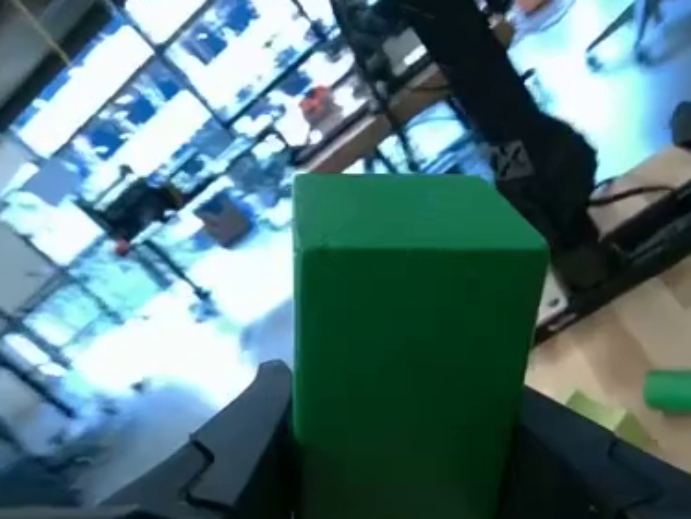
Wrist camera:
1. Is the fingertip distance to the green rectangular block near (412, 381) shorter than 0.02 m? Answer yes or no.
No
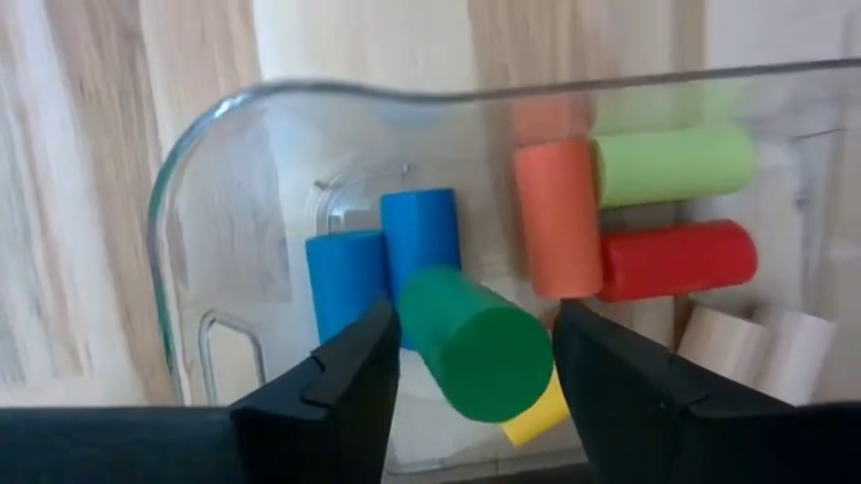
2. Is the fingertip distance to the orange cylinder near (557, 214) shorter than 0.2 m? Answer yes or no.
Yes
